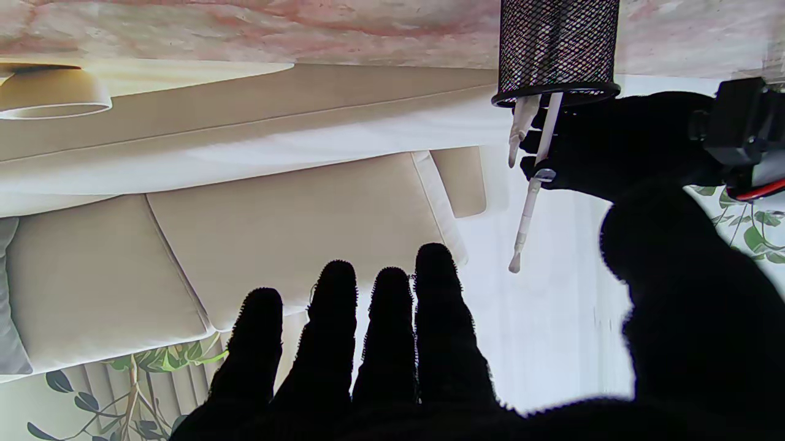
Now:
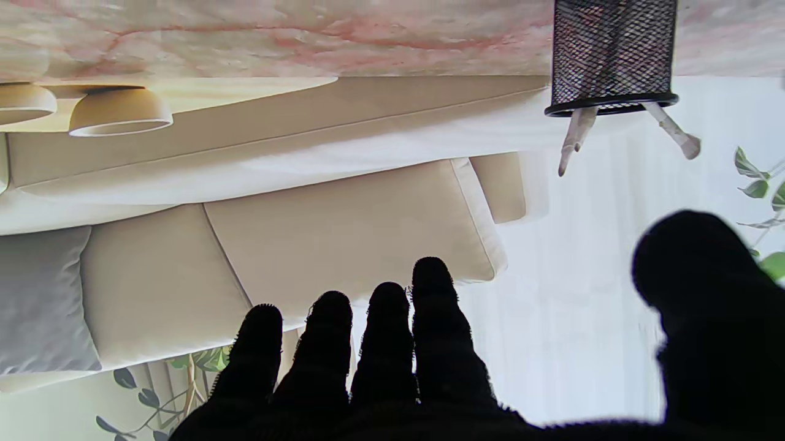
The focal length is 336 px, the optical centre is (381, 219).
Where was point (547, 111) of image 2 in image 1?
[494, 100]
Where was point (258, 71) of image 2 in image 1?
[205, 53]
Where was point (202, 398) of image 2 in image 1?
[147, 401]
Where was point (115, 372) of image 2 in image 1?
[48, 375]
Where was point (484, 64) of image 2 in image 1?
[443, 55]
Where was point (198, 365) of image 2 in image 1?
[141, 367]
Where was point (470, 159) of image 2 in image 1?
[430, 152]
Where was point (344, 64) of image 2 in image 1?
[298, 49]
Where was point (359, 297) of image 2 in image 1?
hidden
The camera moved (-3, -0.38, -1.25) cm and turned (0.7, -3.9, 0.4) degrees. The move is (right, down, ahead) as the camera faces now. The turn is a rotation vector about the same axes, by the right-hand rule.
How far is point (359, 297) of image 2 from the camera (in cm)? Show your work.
Same point in image 1: hidden, so can't triangulate
Depth by eye ≈ 53.7 cm
